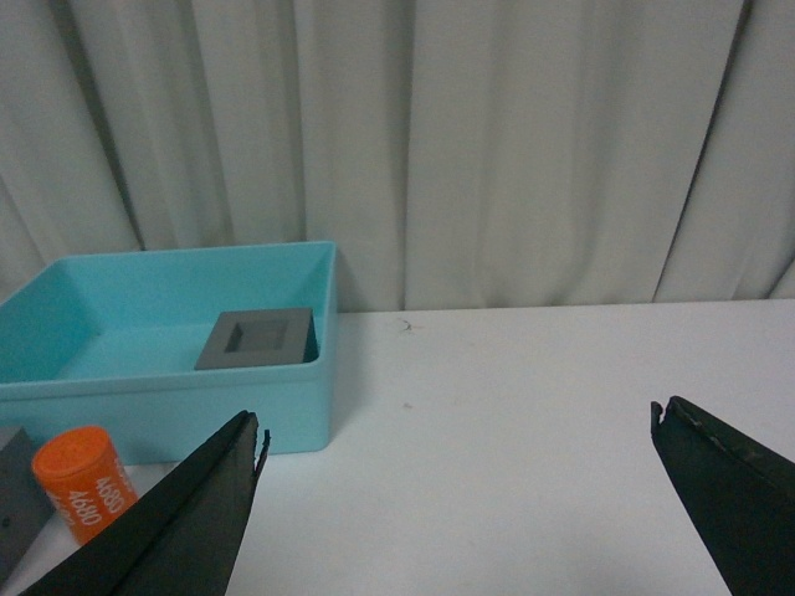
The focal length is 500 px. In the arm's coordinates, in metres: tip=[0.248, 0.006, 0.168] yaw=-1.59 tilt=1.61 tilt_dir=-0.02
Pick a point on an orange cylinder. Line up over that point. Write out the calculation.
Orange cylinder: at (81, 474)
Going straight down, the gripper lands: below the image
Gap right in the image ~ -0.219 m
Gap up in the image ~ 0.151 m
Image right, in the arm's axes = (cos(yaw), sin(yaw)) = (cos(-1.59), sin(-1.59)) = (-0.019, -1.000)
Image up, in the arm's axes = (-sin(yaw), cos(yaw)) = (1.000, -0.019)
Move = gap right * image right + gap up * image up = -0.219 * (-0.019, -1.000) + 0.151 * (1.000, -0.019) = (0.155, 0.216) m
Target = tip + move = (0.248, 0.006) + (0.155, 0.216) = (0.403, 0.222) m
Distance to move = sqrt(0.155**2 + 0.216**2) = 0.266 m
Lined up before moving (within 0.02 m)? 0.266 >= 0.02, so no
